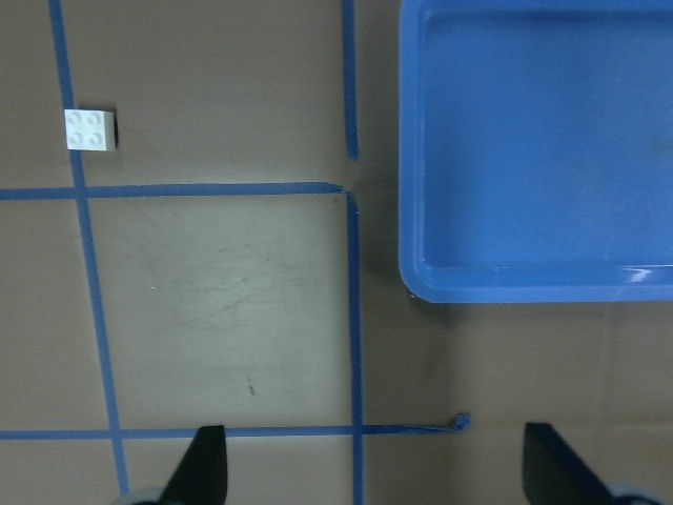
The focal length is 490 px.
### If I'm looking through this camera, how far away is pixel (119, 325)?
43.2 cm.

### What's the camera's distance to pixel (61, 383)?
44.4 cm.

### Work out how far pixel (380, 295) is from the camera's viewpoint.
43.0 cm.

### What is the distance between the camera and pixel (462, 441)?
46.7 cm.

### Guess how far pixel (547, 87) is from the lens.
38.8 cm.

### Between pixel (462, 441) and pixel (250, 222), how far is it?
28.8 cm.

